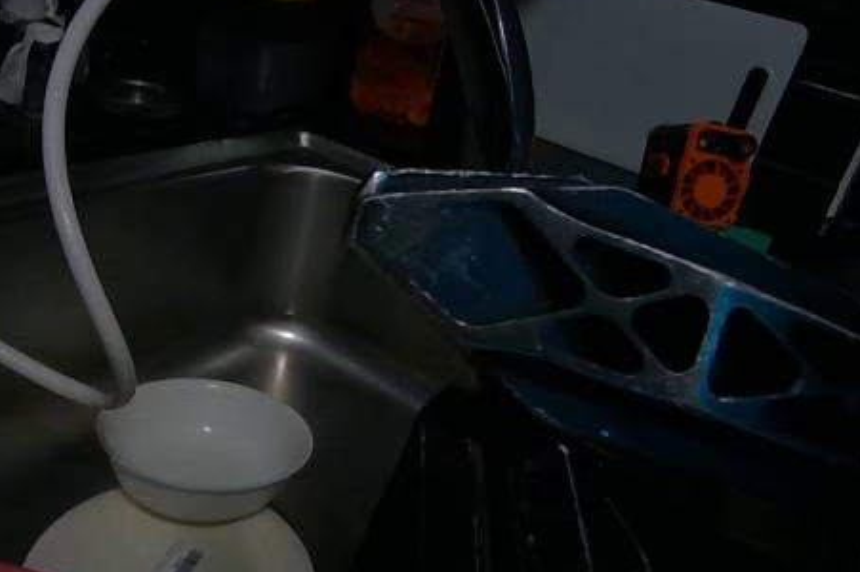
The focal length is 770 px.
Question: If I poke the white plate @ [172, 569] on its right side, will it slide toward the centre of the photo?
Answer: no

Question: Which way should the camera turn, right or left, for the white plate @ [172, 569] to still be visible after whatever is at the centre of the current view has left the frame?
Answer: left

